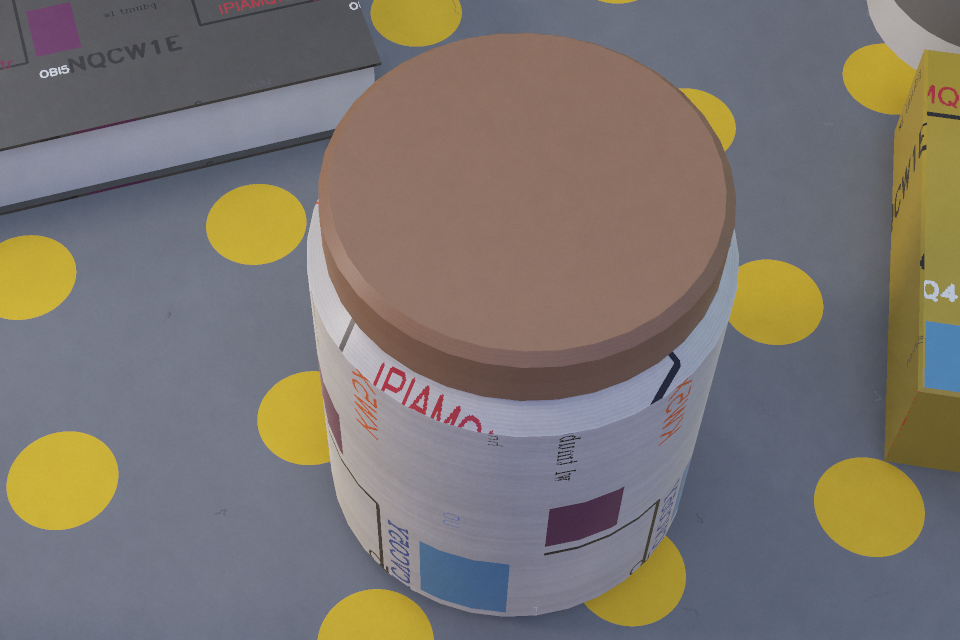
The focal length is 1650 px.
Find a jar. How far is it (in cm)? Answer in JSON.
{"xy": [518, 316], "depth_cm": 27.8}
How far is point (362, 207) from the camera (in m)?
0.289
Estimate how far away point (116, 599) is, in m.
0.363
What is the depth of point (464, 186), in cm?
29.2
